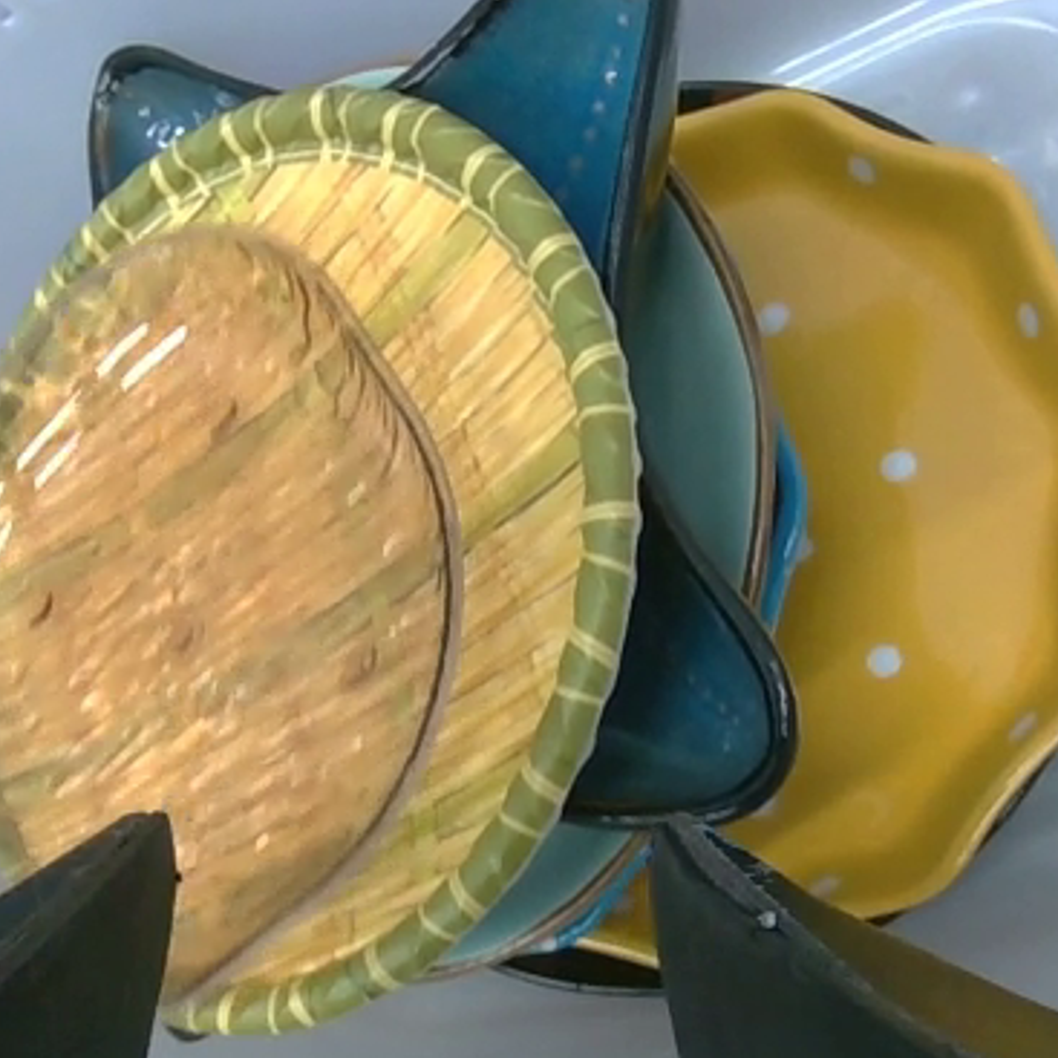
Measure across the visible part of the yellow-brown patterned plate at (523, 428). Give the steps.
Actual span ≈ 17.1 cm
Edge pixels: (291, 96), (291, 1030)
Span in pixels = 1030 − 96 = 934 px
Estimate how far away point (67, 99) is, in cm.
25.2
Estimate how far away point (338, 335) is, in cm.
21.3
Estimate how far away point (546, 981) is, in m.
0.279
